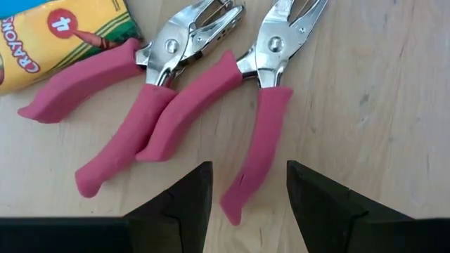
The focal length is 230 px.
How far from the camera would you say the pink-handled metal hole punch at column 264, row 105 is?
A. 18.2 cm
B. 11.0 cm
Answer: B. 11.0 cm
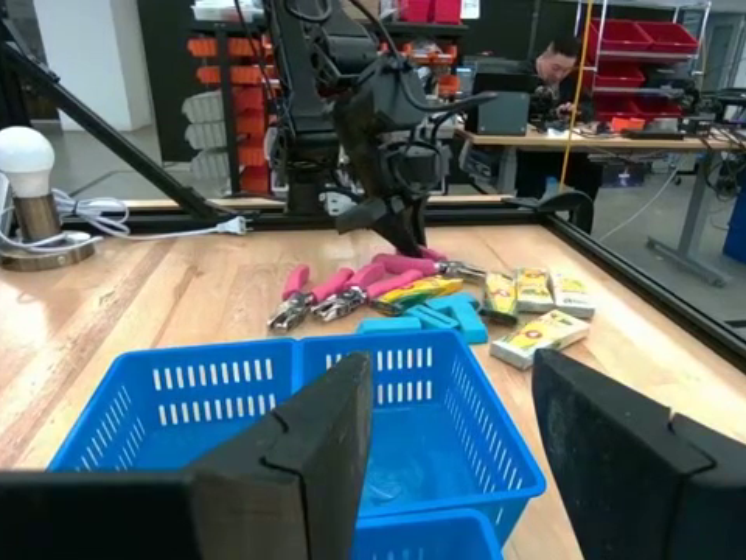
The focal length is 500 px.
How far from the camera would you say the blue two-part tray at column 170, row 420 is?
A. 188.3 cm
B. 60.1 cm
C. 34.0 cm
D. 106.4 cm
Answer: C. 34.0 cm
